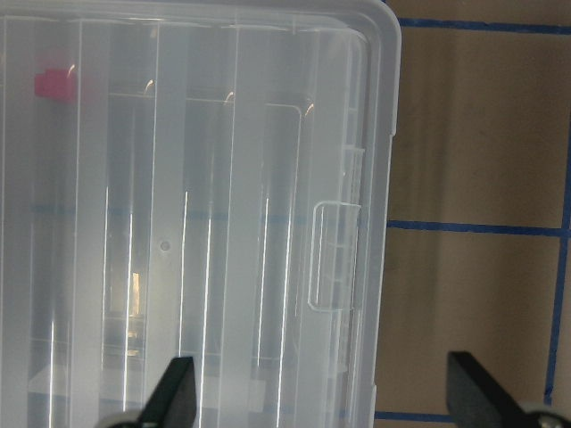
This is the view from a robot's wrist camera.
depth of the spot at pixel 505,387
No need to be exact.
Approximately 51 centimeters
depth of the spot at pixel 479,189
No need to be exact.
Approximately 50 centimeters
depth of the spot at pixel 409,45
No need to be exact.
Approximately 48 centimeters
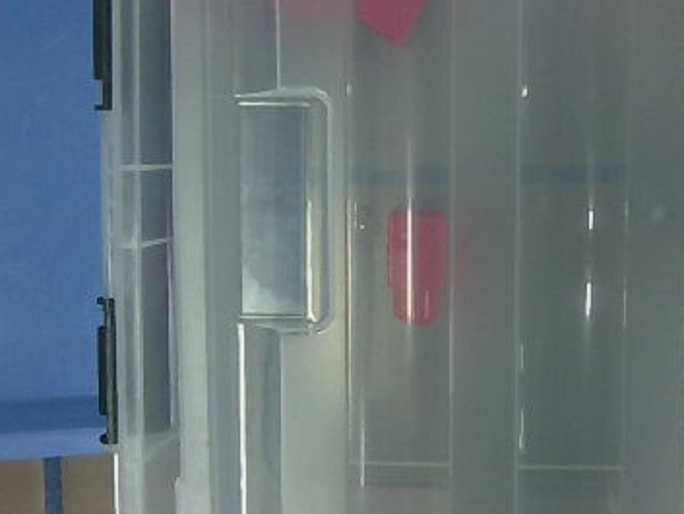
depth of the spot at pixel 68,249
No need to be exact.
Approximately 50 centimeters
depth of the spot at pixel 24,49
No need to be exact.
Approximately 49 centimeters
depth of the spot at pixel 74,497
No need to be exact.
Approximately 52 centimeters
